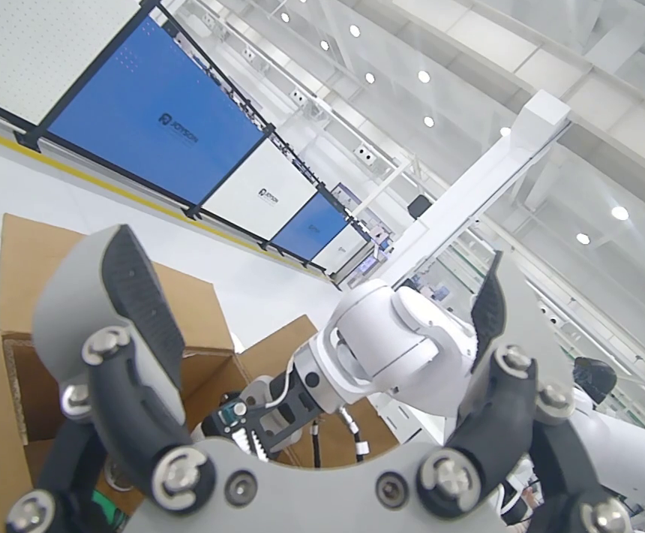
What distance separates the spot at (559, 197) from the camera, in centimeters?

641.6 cm

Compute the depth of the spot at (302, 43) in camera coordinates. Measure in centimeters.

756.1 cm

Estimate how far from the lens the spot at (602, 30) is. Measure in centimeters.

434.2 cm

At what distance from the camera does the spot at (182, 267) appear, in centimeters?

252.5 cm

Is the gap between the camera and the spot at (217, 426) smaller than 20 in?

Yes

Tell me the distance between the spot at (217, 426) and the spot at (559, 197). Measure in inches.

301.6 in

